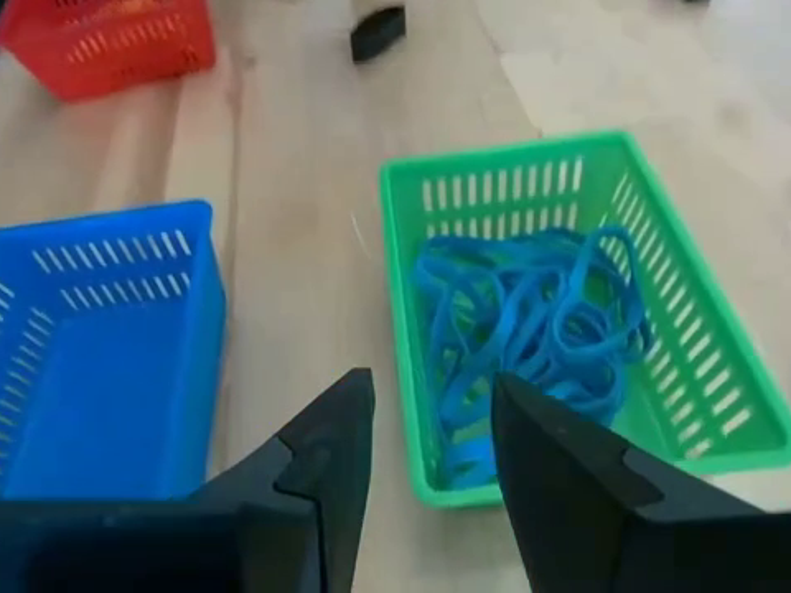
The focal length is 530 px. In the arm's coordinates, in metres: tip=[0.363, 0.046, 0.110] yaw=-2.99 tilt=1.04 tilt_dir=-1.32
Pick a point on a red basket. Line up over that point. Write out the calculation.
Red basket: at (96, 46)
Going straight down, the gripper lands at: (466, 533)
Offset right in the picture: about -0.236 m
Offset up in the picture: about 0.329 m
Picture right, in the arm's axes = (cos(yaw), sin(yaw)) = (cos(-2.99), sin(-2.99)) = (-0.989, -0.151)
Picture up, in the arm's axes = (-sin(yaw), cos(yaw)) = (0.151, -0.989)
Move = offset right * picture right + offset up * picture up = -0.236 * (-0.989, -0.151) + 0.329 * (0.151, -0.989) = (0.283, -0.290) m
New position = tip + move = (0.363, 0.046) + (0.283, -0.290) = (0.646, -0.244) m
Length of the move = sqrt(0.283^2 + (-0.290)^2) = 0.405 m
Lined up before the move (within 0.02 m)? 0.405 >= 0.02, so no
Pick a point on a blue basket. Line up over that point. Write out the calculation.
Blue basket: at (51, 402)
Going straight down, the gripper lands at: (466, 533)
Offset right in the picture: about -0.188 m
Offset up in the picture: about 0.061 m
Picture right, in the arm's axes = (cos(yaw), sin(yaw)) = (cos(-2.99), sin(-2.99)) = (-0.989, -0.151)
Picture up, in the arm's axes = (-sin(yaw), cos(yaw)) = (0.151, -0.989)
Move = offset right * picture right + offset up * picture up = -0.188 * (-0.989, -0.151) + 0.061 * (0.151, -0.989) = (0.195, -0.032) m
New position = tip + move = (0.363, 0.046) + (0.195, -0.032) = (0.558, 0.014) m
Length of the move = sqrt(0.195^2 + (-0.032)^2) = 0.198 m
Lined up before the move (within 0.02 m)? 0.198 >= 0.02, so no
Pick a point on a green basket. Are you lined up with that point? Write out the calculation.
Green basket: at (704, 414)
Going straight down, the gripper lands at: (466, 533)
Offset right in the picture: about 0.088 m
Offset up in the picture: about 0.030 m
Picture right, in the arm's axes = (cos(yaw), sin(yaw)) = (cos(-2.99), sin(-2.99)) = (-0.989, -0.151)
Picture up, in the arm's axes = (-sin(yaw), cos(yaw)) = (0.151, -0.989)
Move = offset right * picture right + offset up * picture up = 0.088 * (-0.989, -0.151) + 0.030 * (0.151, -0.989) = (-0.083, -0.043) m
New position = tip + move = (0.363, 0.046) + (-0.083, -0.043) = (0.280, 0.003) m
Length of the move = sqrt((-0.083)^2 + (-0.043)^2) = 0.093 m
Lined up (within 0.02 m)? 0.093 >= 0.02, so no
